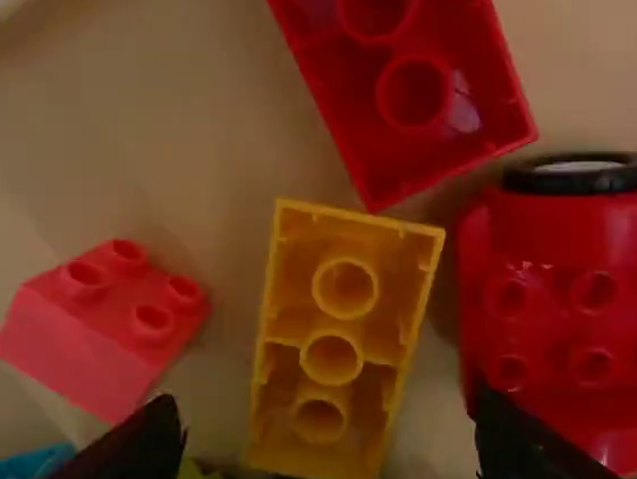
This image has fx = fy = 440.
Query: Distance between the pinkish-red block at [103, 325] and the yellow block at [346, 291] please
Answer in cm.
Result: 4.9 cm
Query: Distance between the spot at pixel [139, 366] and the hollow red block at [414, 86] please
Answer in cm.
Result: 7.4 cm
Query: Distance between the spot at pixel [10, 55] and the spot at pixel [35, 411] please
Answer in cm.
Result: 10.4 cm
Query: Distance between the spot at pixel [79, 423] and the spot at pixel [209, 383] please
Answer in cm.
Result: 4.8 cm
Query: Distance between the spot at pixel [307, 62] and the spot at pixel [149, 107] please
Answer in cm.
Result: 4.6 cm
